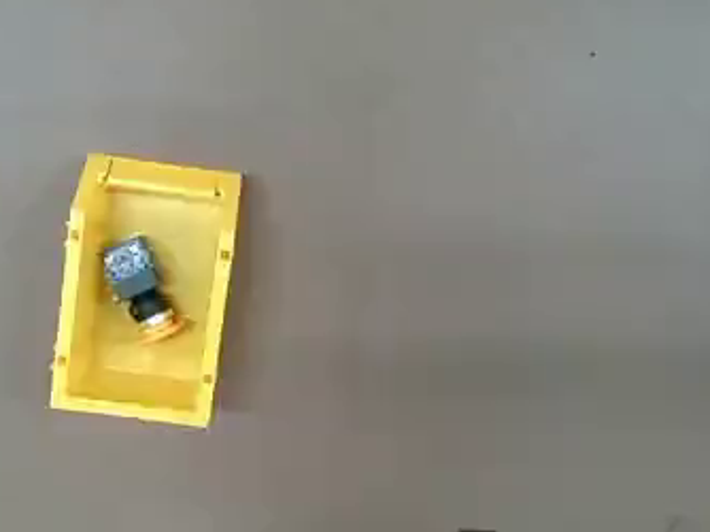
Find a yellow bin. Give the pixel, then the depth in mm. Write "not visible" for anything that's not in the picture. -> (141,384), 618 millimeters
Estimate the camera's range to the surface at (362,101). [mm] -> Approximately 640 millimeters.
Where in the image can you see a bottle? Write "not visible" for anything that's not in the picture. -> not visible
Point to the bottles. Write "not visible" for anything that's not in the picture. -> not visible
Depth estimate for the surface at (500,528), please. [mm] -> Approximately 702 millimeters.
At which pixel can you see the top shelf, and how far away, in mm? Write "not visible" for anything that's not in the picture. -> not visible
